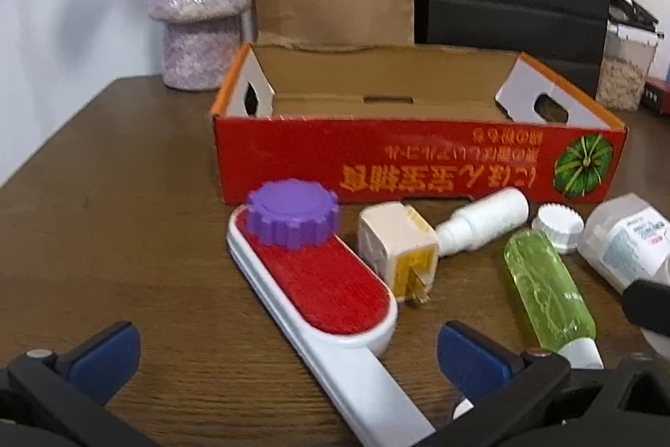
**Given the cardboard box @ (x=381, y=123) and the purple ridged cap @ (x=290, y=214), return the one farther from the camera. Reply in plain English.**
Between the cardboard box @ (x=381, y=123) and the purple ridged cap @ (x=290, y=214), the object deeper in the scene is the cardboard box.

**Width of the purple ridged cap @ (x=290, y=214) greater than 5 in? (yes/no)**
no

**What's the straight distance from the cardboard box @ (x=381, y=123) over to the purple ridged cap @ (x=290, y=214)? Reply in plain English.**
As the crow flies, the cardboard box @ (x=381, y=123) to the purple ridged cap @ (x=290, y=214) is 0.098 m.

